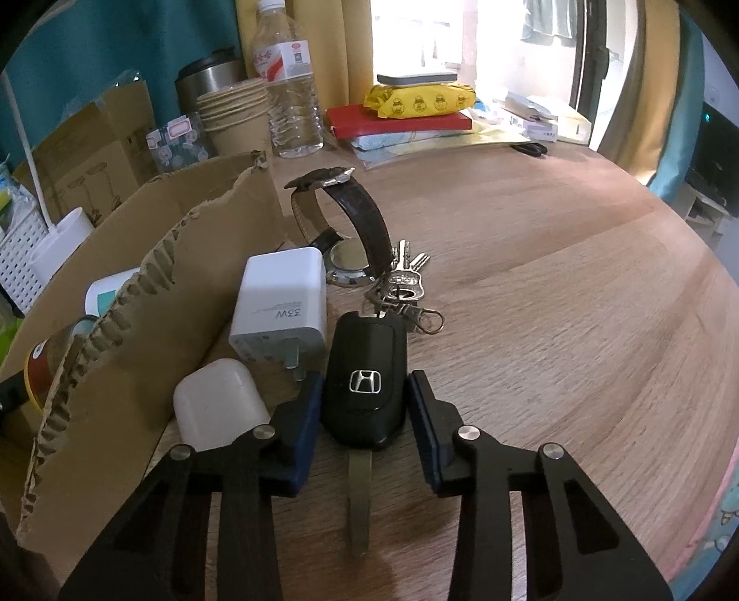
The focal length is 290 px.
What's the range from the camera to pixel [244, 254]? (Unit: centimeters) 15.7
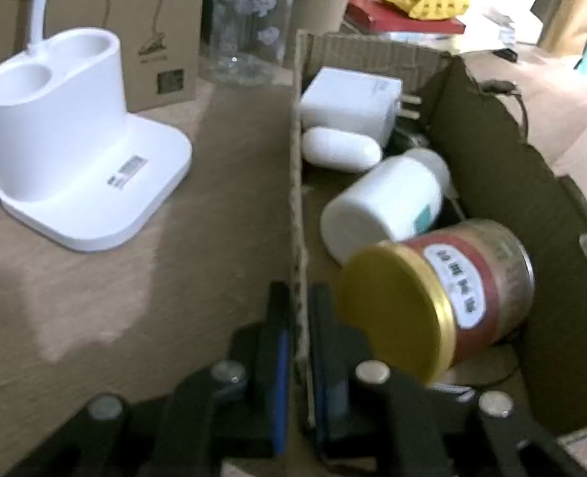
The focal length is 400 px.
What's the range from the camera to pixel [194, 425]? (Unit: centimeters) 6.5
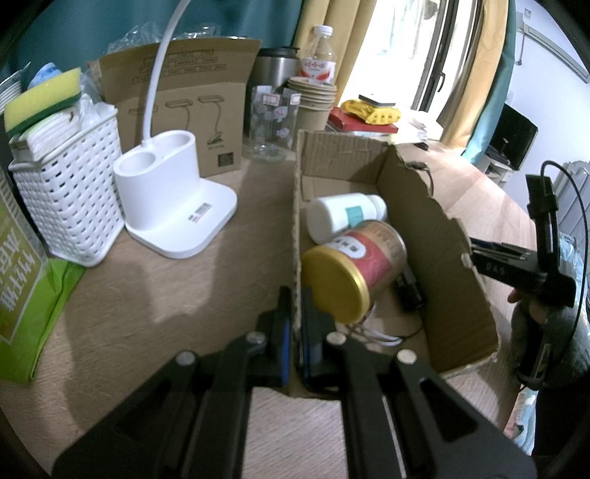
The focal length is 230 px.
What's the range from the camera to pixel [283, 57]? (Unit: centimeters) 26.3
